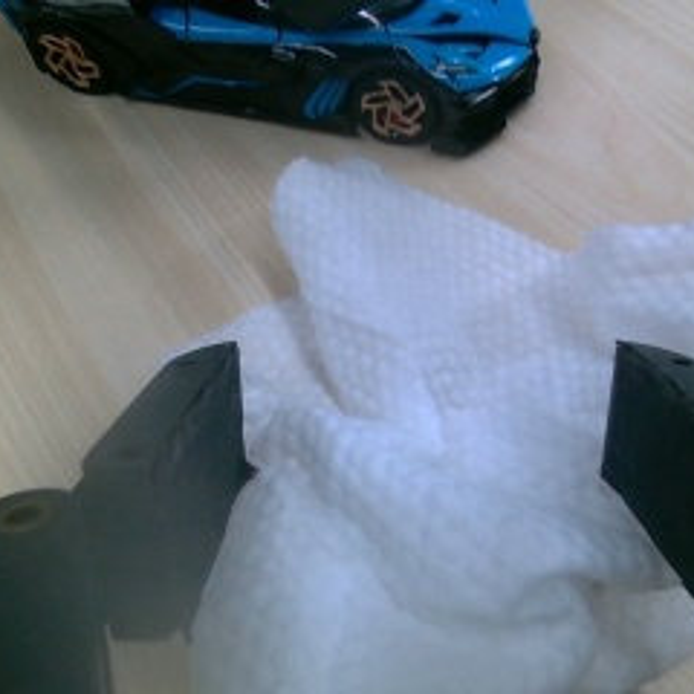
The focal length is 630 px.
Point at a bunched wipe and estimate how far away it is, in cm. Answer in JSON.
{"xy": [513, 290], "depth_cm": 12.8}
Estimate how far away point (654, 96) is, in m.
0.174
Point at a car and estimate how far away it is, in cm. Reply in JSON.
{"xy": [281, 44], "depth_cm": 15.2}
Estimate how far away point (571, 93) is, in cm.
17.5
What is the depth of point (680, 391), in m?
0.077
